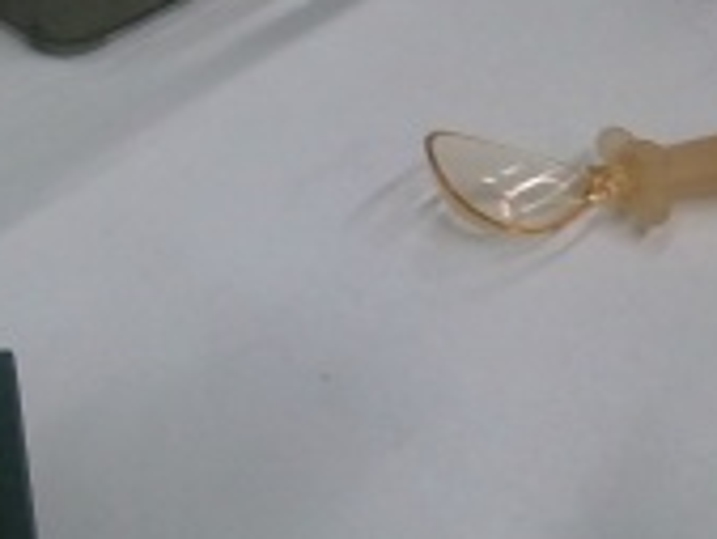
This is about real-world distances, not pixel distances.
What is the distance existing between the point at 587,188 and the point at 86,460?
0.403 feet

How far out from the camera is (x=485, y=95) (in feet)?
0.774

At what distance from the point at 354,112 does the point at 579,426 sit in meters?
0.096

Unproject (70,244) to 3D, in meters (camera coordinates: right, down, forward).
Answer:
(-0.056, -0.005, 0.183)

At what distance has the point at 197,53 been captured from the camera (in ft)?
0.760

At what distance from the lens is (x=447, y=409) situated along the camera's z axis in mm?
167

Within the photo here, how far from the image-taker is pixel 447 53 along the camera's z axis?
0.809 ft

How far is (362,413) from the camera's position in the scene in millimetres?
164

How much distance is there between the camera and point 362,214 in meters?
0.200

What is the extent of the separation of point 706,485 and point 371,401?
0.062 meters

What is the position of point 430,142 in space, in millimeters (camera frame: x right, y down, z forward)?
(17, -29, 217)

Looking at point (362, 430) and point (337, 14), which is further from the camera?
point (337, 14)

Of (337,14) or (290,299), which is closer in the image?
(290,299)

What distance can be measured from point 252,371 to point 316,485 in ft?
0.085

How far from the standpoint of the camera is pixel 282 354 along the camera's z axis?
0.561 feet

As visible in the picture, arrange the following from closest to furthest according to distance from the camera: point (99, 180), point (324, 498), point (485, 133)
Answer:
point (324, 498) < point (99, 180) < point (485, 133)

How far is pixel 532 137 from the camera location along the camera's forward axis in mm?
227

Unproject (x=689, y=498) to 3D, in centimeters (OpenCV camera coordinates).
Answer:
(5.9, 4.1, 16.0)

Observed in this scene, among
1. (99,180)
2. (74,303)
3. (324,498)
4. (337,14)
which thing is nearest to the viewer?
(324,498)

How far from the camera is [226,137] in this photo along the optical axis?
0.693 feet

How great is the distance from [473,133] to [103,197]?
0.289 feet

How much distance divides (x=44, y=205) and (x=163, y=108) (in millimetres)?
40

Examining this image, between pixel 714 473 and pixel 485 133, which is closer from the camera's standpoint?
pixel 714 473
